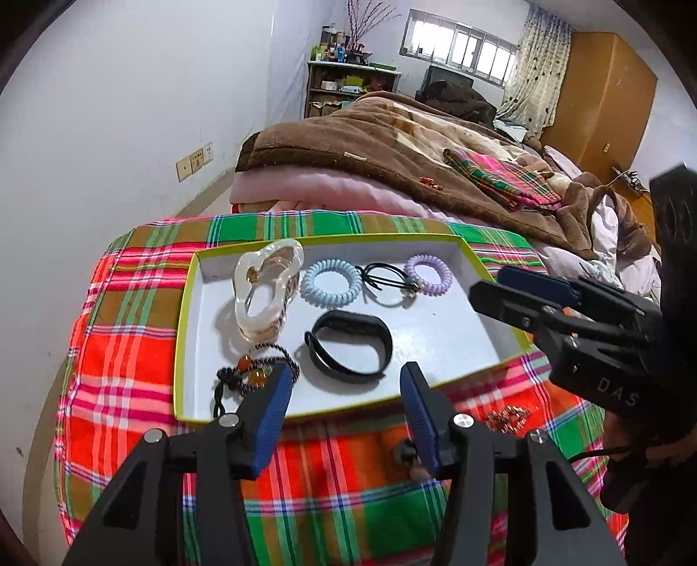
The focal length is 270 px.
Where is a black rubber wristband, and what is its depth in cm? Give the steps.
Location: (340, 321)
Opposite edges: (342, 381), (353, 313)
Apparent size = √((353 − 342)² + (381 − 313)²) = 69 px
Physical size ≈ 5.2 cm
Distance from the camera = focal length × physical size / apparent size = 270 × 5.2 / 69 = 20.3 cm
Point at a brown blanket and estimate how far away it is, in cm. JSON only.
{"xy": [388, 138], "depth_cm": 54.9}
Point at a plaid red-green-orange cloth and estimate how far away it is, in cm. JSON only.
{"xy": [332, 498], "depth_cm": 13.7}
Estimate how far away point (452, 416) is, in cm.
7.7
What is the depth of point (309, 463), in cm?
15.1
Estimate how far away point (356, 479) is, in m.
0.15
